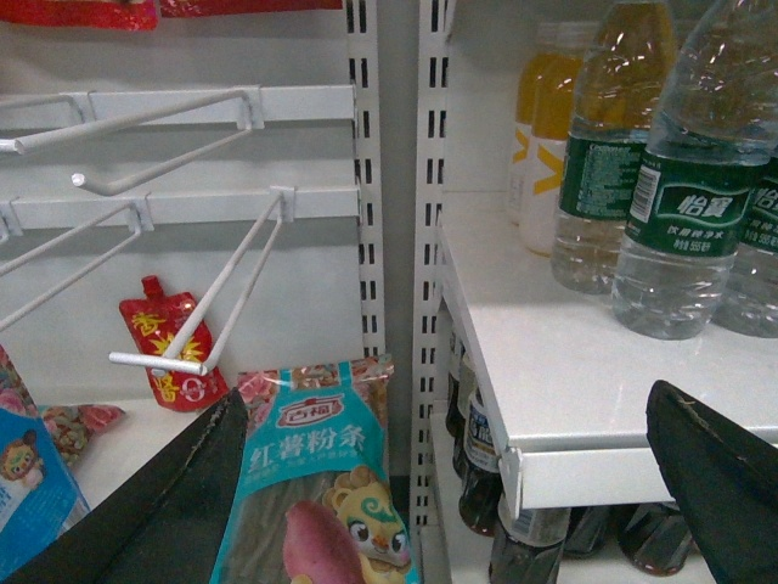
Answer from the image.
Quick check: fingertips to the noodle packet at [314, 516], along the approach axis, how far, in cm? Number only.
20.4
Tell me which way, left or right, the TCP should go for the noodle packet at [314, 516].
left
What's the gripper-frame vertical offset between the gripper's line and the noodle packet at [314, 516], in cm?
down: 31.3
